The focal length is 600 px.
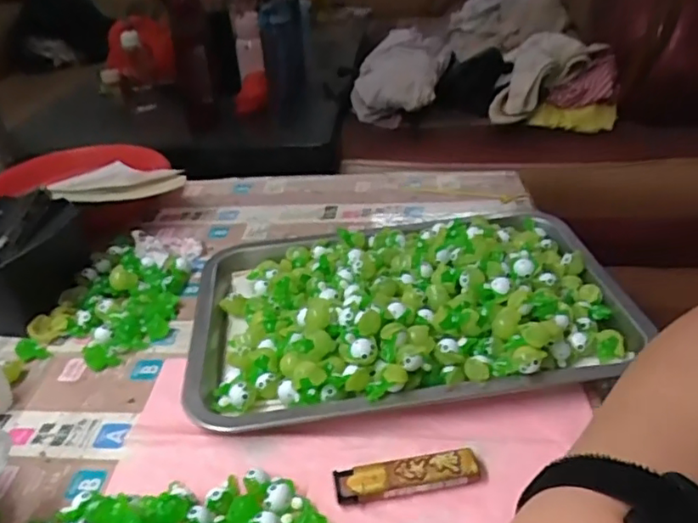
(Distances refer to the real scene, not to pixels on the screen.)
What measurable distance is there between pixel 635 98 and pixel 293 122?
0.667m

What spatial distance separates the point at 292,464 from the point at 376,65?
0.853 m

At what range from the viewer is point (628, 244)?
1.161m

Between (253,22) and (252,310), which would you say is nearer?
(252,310)

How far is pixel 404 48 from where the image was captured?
1042 millimetres

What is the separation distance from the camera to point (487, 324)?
0.399m

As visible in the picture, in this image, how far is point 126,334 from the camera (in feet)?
1.452

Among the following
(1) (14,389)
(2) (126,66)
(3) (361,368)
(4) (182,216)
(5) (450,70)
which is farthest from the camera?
(2) (126,66)

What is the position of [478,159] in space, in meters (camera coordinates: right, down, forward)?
(0.229, -0.181, 1.054)

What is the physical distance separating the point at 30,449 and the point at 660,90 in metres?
1.151

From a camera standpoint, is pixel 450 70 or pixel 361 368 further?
pixel 450 70

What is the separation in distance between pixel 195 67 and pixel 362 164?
0.385 m

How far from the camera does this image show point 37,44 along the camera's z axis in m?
2.004

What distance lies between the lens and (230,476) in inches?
13.41

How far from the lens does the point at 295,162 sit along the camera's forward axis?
1.093m

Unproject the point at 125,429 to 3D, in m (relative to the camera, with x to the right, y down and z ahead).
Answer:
(-0.145, 0.108, 0.385)

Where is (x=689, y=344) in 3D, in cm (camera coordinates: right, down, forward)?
(17.5, 4.2, 30.6)

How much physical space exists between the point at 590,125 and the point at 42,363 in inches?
37.40

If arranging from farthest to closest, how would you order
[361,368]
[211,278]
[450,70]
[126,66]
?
[126,66], [450,70], [211,278], [361,368]

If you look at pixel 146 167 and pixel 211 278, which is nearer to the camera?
pixel 211 278

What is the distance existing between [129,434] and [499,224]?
13.17 inches

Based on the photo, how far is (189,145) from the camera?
1.100 metres

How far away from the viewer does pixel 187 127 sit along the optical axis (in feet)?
3.567
